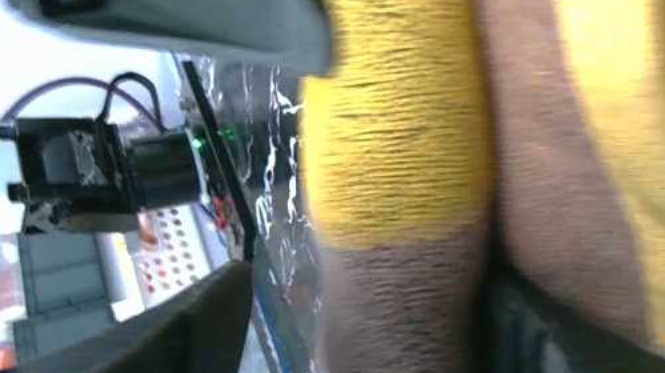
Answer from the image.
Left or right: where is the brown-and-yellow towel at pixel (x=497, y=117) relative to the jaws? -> right
